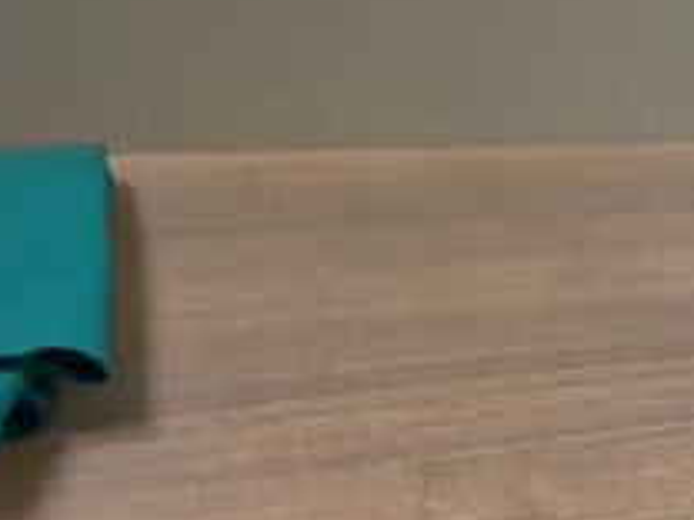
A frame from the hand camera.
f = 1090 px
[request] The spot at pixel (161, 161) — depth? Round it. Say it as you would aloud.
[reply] Sixty-two centimetres
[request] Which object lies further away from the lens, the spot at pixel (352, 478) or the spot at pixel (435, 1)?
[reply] The spot at pixel (435, 1)
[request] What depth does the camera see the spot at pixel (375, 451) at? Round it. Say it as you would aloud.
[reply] Forty centimetres
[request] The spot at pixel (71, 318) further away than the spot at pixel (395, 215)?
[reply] No
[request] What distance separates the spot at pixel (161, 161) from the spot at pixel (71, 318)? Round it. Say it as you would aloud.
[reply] Twenty-one centimetres
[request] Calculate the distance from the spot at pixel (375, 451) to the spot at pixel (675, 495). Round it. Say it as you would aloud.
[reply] Eleven centimetres
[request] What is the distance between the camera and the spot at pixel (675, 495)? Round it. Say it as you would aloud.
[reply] Thirty-seven centimetres
